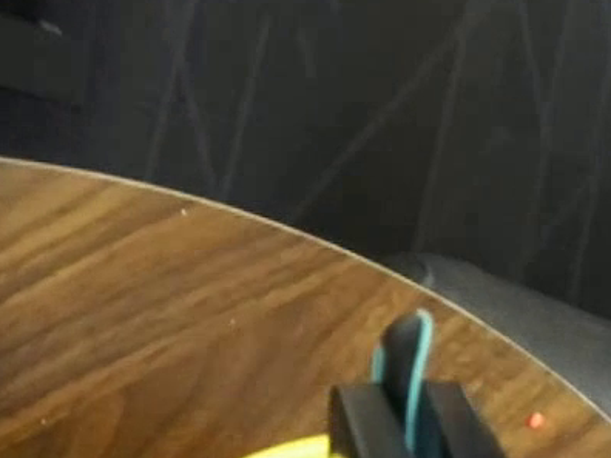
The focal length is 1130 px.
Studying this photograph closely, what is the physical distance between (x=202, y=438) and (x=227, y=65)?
1149mm

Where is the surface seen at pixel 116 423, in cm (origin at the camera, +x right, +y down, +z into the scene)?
(-4.8, 4.9, 27.9)

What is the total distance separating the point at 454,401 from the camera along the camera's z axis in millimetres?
161

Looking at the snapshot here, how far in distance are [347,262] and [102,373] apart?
77 mm

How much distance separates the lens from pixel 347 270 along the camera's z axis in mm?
315

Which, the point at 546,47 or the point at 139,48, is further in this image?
the point at 546,47

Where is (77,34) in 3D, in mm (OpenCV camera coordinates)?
(-266, -225, 1317)

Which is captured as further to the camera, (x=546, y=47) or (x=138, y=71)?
(x=546, y=47)

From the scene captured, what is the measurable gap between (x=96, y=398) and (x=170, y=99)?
1117mm

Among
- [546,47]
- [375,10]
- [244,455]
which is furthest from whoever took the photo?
[546,47]

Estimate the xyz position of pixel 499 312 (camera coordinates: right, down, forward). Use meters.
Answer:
(0.188, 0.083, 1.130)

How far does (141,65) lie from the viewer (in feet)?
4.445

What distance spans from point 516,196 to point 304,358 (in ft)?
4.403

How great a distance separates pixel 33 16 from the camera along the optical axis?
1291mm

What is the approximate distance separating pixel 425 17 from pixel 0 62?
0.594 metres

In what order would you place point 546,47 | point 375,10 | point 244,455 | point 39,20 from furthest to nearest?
point 546,47, point 375,10, point 39,20, point 244,455

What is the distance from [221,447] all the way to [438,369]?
72 mm

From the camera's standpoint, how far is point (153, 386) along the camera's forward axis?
0.284 metres

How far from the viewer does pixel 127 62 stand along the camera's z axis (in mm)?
1347

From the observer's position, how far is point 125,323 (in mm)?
282

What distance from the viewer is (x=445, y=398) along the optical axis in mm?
162

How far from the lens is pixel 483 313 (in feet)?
3.690
